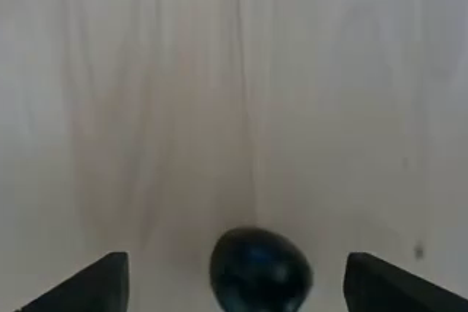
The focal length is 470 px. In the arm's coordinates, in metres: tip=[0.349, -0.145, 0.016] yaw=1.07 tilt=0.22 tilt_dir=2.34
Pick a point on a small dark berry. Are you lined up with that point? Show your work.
Small dark berry: at (261, 279)
Spot straight below the gripper: (225, 273)
Error right in the image ~ 0.007 m
Error up in the image ~ -0.001 m
Image right, in the arm's axes = (cos(yaw), sin(yaw)) = (cos(1.07), sin(1.07)) = (0.480, 0.877)
Image up, in the arm's axes = (-sin(yaw), cos(yaw)) = (-0.877, 0.480)
Move = error right * image right + error up * image up = 0.007 * (0.480, 0.877) + (-0.001) * (-0.877, 0.480) = (0.004, 0.006) m
Goal = tip + move = (0.349, -0.145) + (0.004, 0.006) = (0.353, -0.139) m
Length of the move = sqrt(0.004**2 + 0.006**2) = 0.007 m
Lined up (within 0.02 m)? 0.007 < 0.02, so yes
